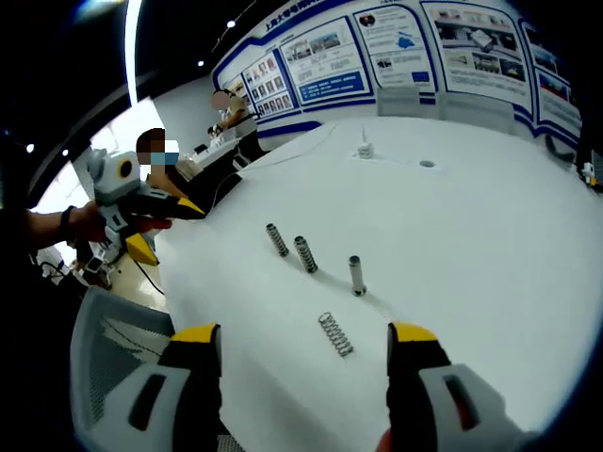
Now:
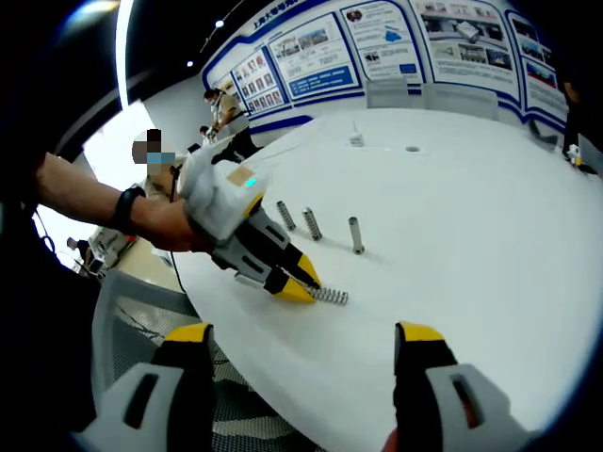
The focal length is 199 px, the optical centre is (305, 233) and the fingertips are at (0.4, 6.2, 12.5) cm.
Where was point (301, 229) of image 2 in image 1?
[294, 256]
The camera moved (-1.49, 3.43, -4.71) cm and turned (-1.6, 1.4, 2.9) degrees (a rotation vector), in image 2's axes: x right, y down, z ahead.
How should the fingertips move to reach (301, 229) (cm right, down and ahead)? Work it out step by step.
In image 1: (294, 256)
Lens distortion: small
Without the rotation = (294, 256) rotated by (1.6, -1.4, -2.9) degrees = (290, 251)
Parallax in y = 251 − 229 = 22 px
Pixels from centre = 251 − 233 = 18 px
Depth = (focal length × move down − pixels from centre × move ahead) / parallax = (199 × 3.43 − 18 × (-4.71)) / 22 = (682.57 − (-84.78)) / 22 = 767.35 / 22 = 34.9 cm
Right of the camera = (x − centre x) × depth / focal length = (301 − 305) × 34.9 / 199 = -0.7 cm
Down from the camera = (y − centre y) × depth / focal length = (229 − 233) × 34.9 / 199 = -0.7 cm
From the fingertips = (right, down, depth) − fingertips = (-0.7, -0.7, 34.9) − (0.4, 6.2, 12.5) = (-1.1, -6.9, 22.4) cm
Between the fingers? no
